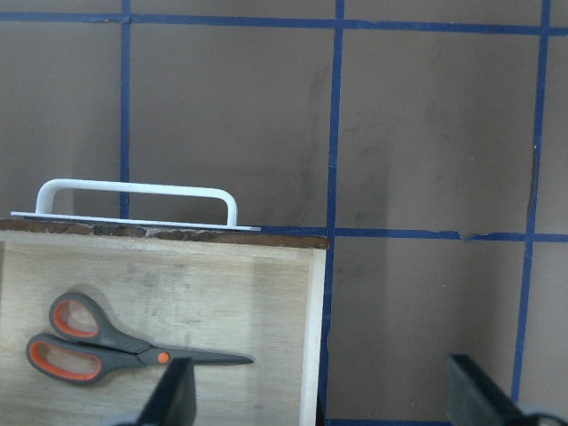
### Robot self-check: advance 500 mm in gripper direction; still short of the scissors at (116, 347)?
No.

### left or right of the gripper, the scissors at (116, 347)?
For the scissors at (116, 347), it's left.

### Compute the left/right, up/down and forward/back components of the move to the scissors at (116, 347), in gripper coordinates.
It's 164 mm to the left, 81 mm down and 202 mm forward.

